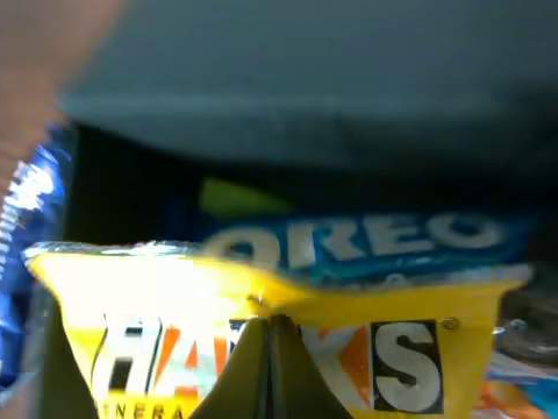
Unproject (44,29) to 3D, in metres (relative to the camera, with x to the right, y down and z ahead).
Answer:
(-0.145, -0.111, 0.225)

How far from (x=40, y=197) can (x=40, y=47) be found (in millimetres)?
110

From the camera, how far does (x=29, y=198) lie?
0.593 feet

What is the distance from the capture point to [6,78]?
23.3 cm

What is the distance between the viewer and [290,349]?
74 millimetres

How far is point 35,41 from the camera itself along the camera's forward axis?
227mm

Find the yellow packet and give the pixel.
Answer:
(152,338)

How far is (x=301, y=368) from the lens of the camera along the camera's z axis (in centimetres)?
6.7

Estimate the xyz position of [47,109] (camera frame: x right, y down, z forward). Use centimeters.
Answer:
(-13.9, -5.9, 21.8)

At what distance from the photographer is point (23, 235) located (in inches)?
7.06

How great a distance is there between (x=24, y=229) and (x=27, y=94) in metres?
0.098

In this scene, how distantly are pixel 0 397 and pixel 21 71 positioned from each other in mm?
189

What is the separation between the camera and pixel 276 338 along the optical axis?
0.260 feet

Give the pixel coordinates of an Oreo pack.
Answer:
(362, 238)

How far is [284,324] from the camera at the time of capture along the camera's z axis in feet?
0.285
